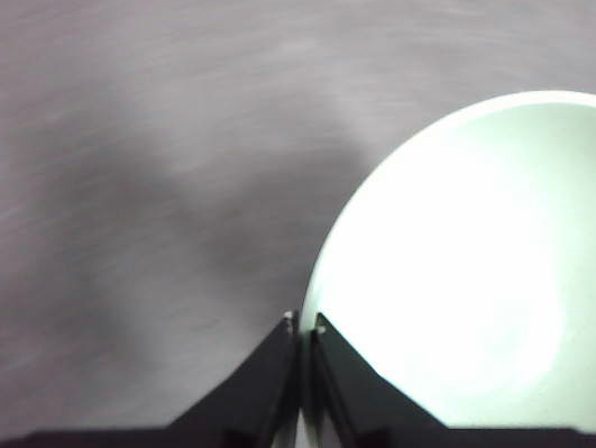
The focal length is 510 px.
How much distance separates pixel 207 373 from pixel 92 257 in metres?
0.098

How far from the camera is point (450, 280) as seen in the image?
16.6 centimetres

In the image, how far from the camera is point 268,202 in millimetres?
350

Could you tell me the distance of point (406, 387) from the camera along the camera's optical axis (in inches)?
6.26

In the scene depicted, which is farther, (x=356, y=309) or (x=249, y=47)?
(x=249, y=47)

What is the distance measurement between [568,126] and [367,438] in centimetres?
10.9

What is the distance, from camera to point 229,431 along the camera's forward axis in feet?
0.200

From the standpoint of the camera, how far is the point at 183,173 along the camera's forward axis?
1.128ft

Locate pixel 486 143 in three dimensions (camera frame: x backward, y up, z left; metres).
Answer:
(-0.144, 0.023, -0.053)

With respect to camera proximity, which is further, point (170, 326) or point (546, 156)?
point (170, 326)

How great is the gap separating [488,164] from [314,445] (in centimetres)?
9.3

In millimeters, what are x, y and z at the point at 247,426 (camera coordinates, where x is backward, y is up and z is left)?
(-78, -31, 8)

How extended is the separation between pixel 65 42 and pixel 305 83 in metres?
0.173

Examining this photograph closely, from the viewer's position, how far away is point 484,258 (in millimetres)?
167

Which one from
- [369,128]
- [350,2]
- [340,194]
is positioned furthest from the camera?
[350,2]

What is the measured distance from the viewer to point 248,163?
0.358 metres

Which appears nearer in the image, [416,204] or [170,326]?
[416,204]

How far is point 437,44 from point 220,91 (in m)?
0.195

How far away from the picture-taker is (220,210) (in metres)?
0.340

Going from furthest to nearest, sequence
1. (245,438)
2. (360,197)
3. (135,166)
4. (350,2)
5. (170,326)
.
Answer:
(350,2), (135,166), (170,326), (360,197), (245,438)

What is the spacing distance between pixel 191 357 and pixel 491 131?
0.224 m

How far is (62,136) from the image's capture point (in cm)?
33.5

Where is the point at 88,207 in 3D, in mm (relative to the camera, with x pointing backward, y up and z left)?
(-321, 11, 131)
